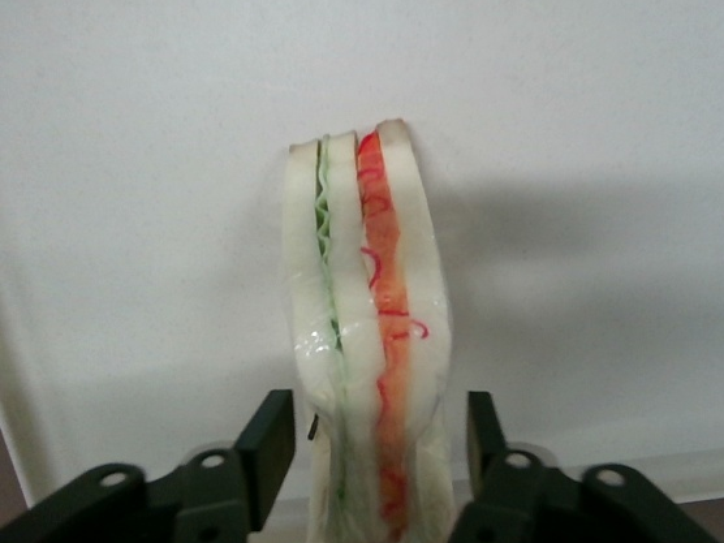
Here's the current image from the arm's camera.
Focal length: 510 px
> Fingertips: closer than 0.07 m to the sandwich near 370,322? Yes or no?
yes
